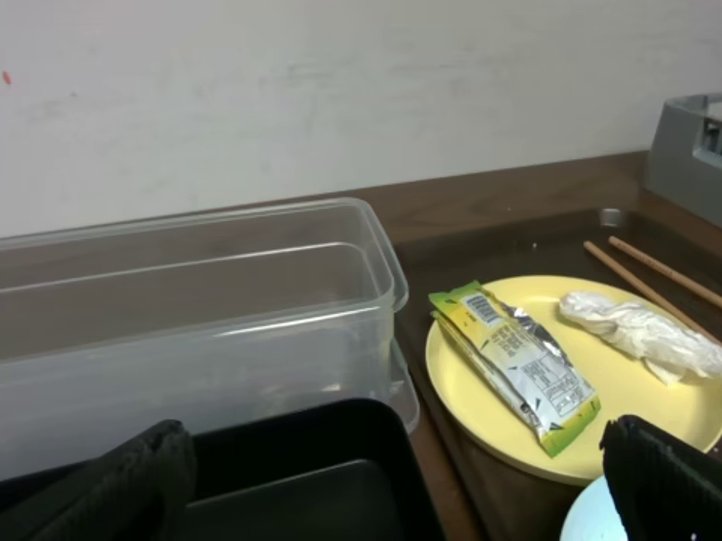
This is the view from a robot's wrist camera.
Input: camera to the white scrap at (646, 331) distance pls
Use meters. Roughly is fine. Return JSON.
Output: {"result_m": 0.32}
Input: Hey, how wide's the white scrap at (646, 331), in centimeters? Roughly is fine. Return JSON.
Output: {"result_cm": 3}
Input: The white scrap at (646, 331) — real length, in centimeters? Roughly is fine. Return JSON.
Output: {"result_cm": 11}
